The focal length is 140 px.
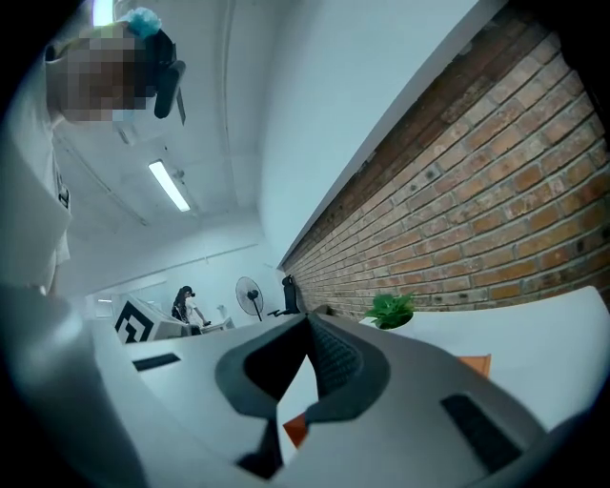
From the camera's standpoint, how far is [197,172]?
2000 mm

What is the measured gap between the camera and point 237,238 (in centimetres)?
316.5

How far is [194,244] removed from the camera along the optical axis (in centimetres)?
281.9

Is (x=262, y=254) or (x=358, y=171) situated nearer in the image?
(x=358, y=171)

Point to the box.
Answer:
[475, 364]

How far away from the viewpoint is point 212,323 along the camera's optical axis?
2.26m

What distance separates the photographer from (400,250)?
608 mm

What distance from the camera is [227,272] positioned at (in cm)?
289.4

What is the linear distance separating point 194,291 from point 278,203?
8.871 ft

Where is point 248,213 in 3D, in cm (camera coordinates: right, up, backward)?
(-148.1, 77.0, -341.6)

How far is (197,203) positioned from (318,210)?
9.969 ft

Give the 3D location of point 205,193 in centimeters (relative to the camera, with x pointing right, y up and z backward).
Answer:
(-207.2, 103.2, -248.1)

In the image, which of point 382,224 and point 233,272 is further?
point 233,272

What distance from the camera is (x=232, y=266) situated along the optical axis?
296.0cm

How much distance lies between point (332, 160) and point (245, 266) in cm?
296.1

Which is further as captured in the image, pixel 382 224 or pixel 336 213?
pixel 336 213

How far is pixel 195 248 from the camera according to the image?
2.81 metres

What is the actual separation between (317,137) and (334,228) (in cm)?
61.7
